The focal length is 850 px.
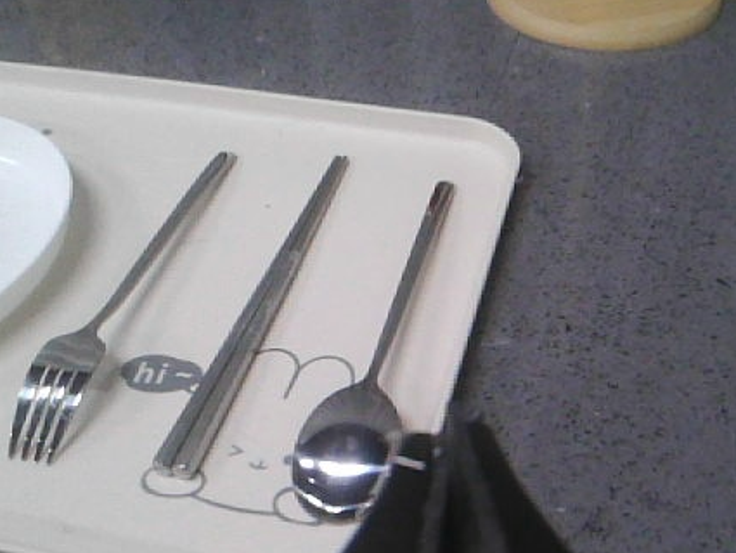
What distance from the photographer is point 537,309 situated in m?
0.346

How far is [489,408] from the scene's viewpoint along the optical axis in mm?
311

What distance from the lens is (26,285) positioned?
0.353 m

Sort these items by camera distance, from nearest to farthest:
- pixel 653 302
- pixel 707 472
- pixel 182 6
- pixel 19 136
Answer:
pixel 707 472 → pixel 653 302 → pixel 19 136 → pixel 182 6

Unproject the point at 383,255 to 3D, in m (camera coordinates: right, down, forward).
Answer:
(0.007, -0.009, 0.375)

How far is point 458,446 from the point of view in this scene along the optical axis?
0.342 ft

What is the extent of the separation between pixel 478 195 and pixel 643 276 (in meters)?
0.088

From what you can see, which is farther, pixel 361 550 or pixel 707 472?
pixel 707 472

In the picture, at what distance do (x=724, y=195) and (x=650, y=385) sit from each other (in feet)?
0.423

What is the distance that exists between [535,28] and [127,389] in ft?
1.075

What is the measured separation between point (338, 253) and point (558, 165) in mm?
124

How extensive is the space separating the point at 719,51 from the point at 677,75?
0.040 meters

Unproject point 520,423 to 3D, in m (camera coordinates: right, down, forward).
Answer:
(0.055, 0.053, 0.305)

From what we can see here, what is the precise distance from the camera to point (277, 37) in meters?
0.534

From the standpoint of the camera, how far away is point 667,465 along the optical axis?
0.287 metres

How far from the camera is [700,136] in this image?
16.87 inches

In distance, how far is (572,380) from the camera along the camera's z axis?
317 millimetres

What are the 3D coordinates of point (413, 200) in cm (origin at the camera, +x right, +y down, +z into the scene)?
(2.1, -3.6, 40.1)

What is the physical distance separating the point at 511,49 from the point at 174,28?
0.700 feet

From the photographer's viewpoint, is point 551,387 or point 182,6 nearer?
point 551,387

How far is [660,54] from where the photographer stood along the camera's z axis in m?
0.492

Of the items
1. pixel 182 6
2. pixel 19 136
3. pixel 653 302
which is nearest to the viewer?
pixel 653 302

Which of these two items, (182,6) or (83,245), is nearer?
(83,245)
